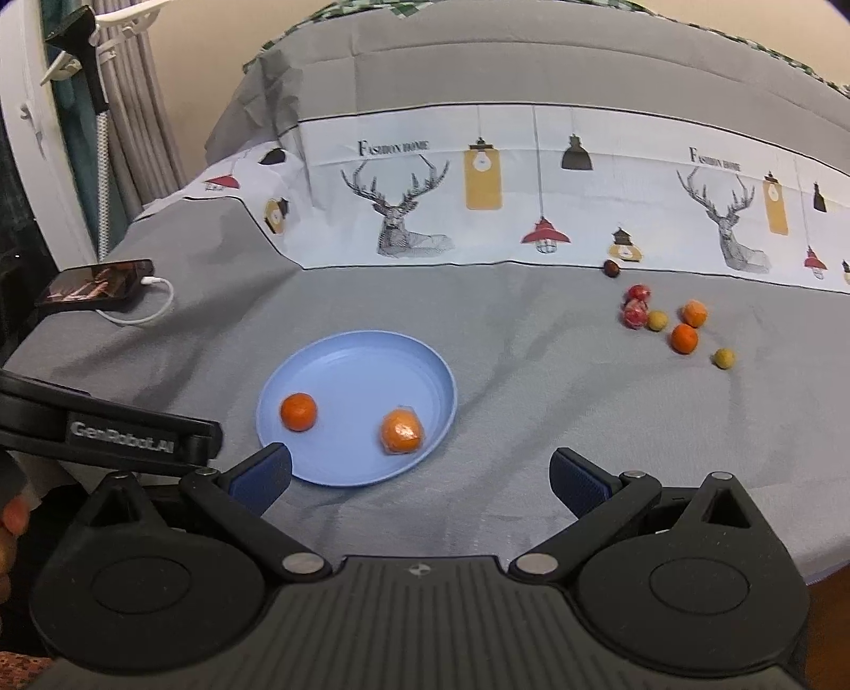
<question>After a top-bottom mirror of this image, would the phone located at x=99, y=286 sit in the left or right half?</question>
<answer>left</answer>
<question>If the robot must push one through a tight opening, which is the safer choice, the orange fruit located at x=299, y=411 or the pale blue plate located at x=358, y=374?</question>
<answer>the orange fruit</answer>
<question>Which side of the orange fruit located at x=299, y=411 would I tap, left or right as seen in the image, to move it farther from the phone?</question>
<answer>left</answer>
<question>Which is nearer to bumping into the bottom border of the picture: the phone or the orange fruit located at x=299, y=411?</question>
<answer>the orange fruit</answer>
